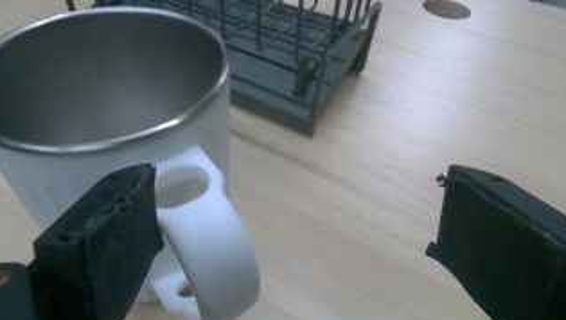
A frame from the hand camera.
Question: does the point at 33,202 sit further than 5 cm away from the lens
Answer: yes

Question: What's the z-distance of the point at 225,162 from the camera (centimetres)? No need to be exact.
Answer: approx. 15 cm

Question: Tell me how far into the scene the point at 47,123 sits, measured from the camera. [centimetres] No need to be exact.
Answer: approx. 16 cm

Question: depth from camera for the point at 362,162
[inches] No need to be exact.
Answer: approx. 10 in

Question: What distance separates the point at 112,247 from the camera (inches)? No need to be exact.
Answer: approx. 3 in

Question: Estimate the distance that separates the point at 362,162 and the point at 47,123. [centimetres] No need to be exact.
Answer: approx. 18 cm

